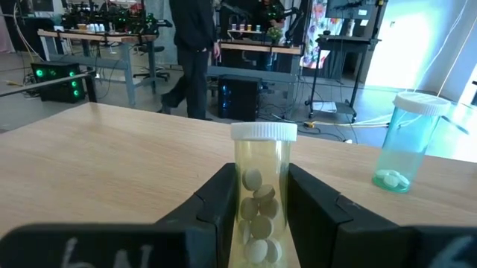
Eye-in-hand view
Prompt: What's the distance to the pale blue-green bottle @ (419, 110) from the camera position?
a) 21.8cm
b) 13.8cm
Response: b) 13.8cm

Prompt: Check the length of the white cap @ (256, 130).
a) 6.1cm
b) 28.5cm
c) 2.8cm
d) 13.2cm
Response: c) 2.8cm

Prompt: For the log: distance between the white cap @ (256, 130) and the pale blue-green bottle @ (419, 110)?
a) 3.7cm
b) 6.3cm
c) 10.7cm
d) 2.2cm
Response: c) 10.7cm

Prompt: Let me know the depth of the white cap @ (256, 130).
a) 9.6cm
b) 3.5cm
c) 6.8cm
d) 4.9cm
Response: a) 9.6cm

